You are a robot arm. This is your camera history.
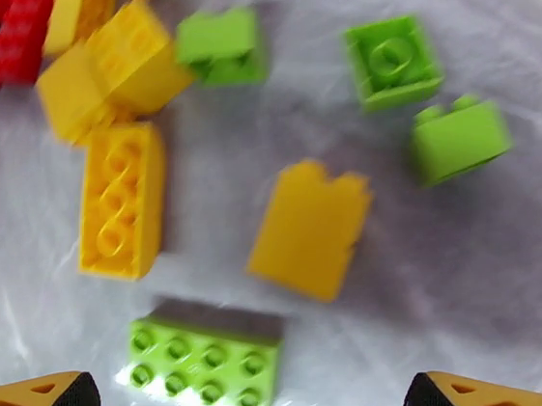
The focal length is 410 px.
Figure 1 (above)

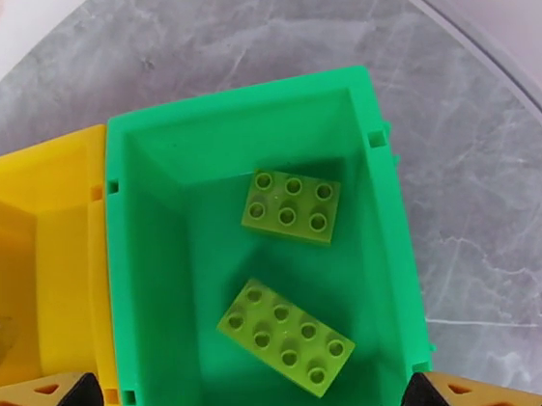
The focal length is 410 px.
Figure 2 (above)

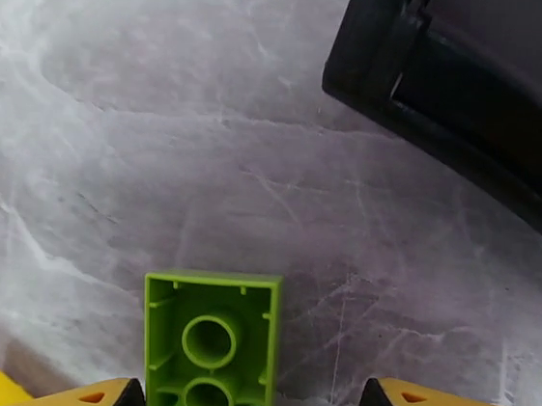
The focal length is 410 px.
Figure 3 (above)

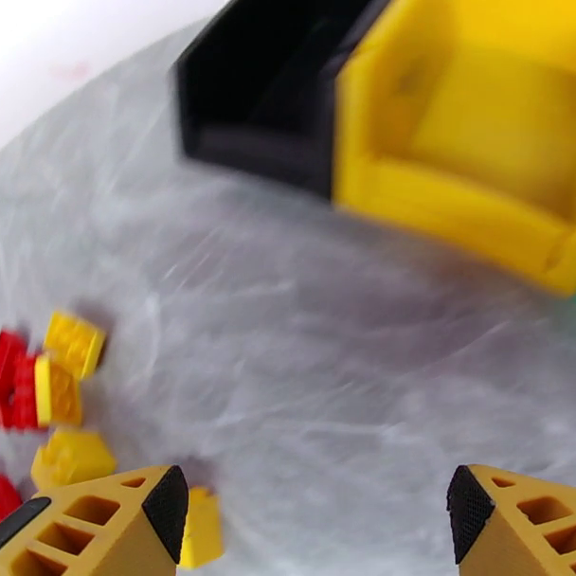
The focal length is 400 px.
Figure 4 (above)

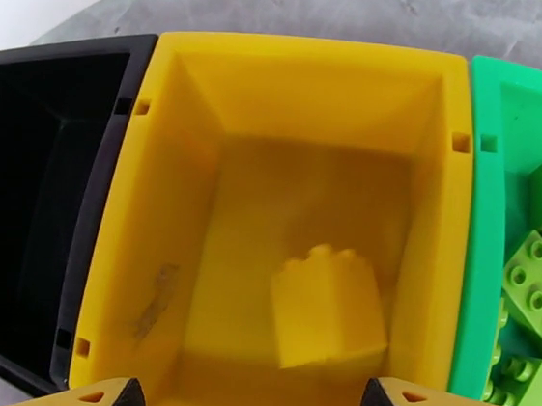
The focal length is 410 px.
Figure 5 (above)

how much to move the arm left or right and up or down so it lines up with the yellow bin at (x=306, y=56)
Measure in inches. It needs 0.7 in to the right and 2.6 in up.
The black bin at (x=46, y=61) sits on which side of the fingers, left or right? Left, no doubt.
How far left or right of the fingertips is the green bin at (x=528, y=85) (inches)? Something like 3.8 in to the right.
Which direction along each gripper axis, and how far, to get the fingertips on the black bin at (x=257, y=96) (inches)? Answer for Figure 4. Shift 1.7 in to the left, 3.5 in up and 9.5 in forward.
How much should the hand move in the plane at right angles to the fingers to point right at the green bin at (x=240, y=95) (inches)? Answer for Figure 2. It needs 0.2 in to the left and 1.8 in up.
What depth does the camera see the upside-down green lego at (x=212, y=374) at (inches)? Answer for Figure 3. Maybe 3.6 in.
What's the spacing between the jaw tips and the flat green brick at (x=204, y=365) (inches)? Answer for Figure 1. Distance is 2.6 in.
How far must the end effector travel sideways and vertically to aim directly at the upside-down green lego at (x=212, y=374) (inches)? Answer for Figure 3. Shift it 0.4 in to the left and 0.2 in up.
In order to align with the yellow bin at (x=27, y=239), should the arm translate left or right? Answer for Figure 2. I'd say left.
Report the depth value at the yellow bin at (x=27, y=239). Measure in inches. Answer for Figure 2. It's 10.0 in away.
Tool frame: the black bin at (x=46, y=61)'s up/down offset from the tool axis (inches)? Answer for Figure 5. You need 2.6 in up.
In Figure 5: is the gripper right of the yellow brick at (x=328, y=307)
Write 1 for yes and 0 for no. 0
